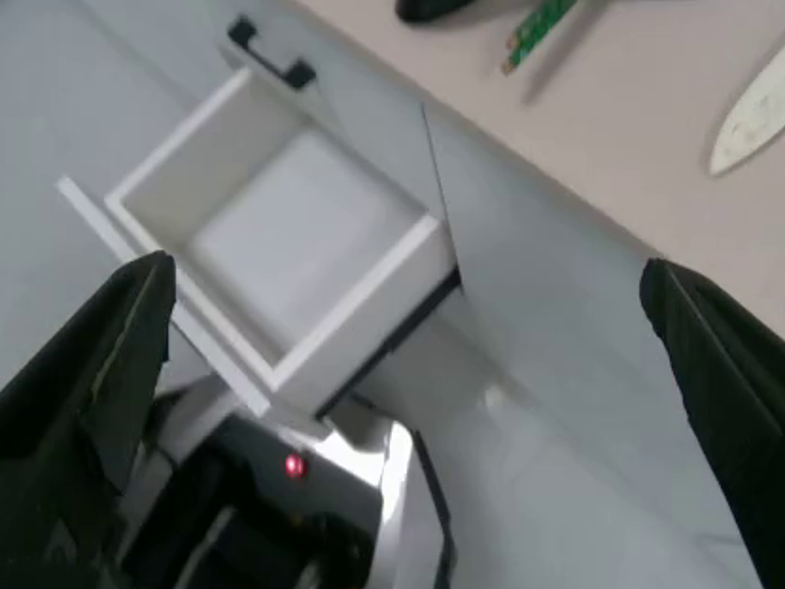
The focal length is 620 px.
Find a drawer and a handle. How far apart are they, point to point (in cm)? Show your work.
Drawer: at (313, 252), depth ≈ 79.1 cm
Handle: at (299, 74), depth ≈ 53.1 cm
Gap in the image plane ≈ 13.7 cm
Depth gap = 79.1 - 53.1 = 26.0 cm
Total distance = √(gap in the image plane² + depth gap²) = √(13.7² + 26.0²) = 29.4 cm
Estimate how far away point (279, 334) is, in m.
0.76
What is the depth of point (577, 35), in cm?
35.0
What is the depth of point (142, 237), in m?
0.73
